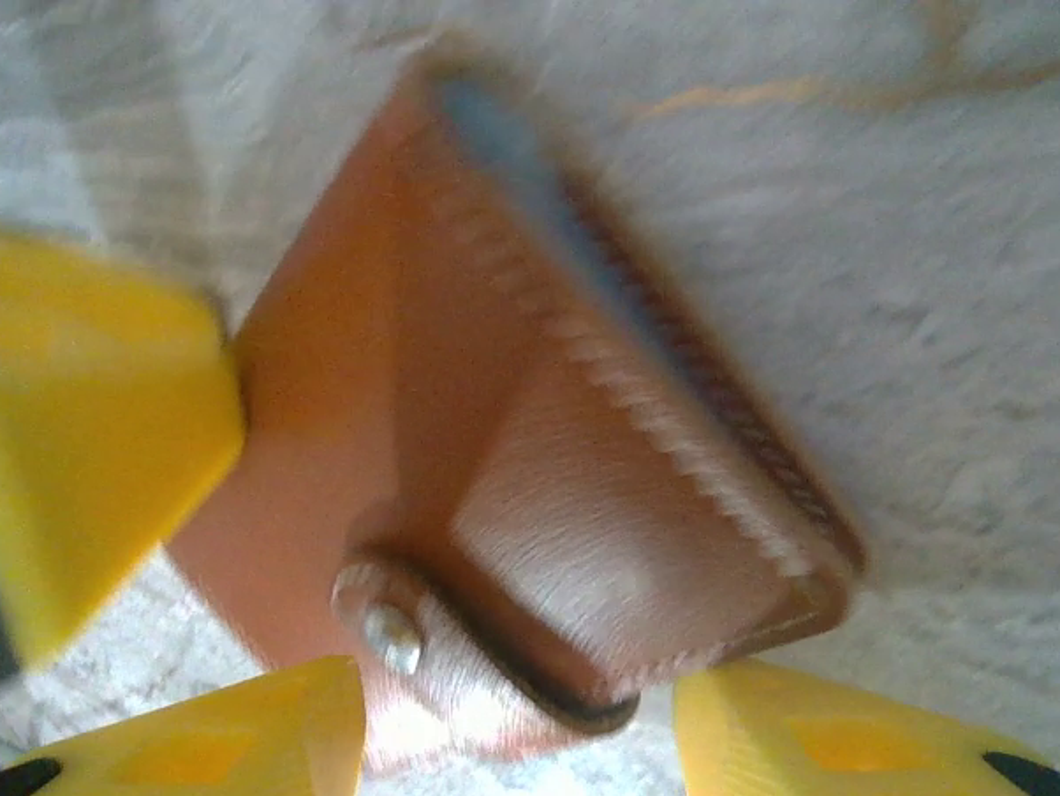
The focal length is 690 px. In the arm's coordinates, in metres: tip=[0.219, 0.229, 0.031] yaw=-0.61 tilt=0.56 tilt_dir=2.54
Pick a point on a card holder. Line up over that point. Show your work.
Card holder: pixel (474, 405)
Spot straight below the gripper: (518, 683)
Offset right in the image: about -0.006 m
Offset up in the image: about 0.040 m
Image right, in the arm's axes = (cos(yaw), sin(yaw)) = (cos(-0.61), sin(-0.61)) = (0.820, -0.573)
Image up, in the arm's axes = (-sin(yaw), cos(yaw)) = (0.573, 0.820)
Move = offset right * image right + offset up * image up = -0.006 * (0.820, -0.573) + 0.040 * (0.573, 0.820) = (0.018, 0.036) m
New position = tip + move = (0.219, 0.229) + (0.018, 0.036) = (0.237, 0.265) m
Length of the move = sqrt(0.018^2 + 0.036^2) = 0.040 m
Lined up to begin with (within 0.02 m)? 0.040 >= 0.02, so no
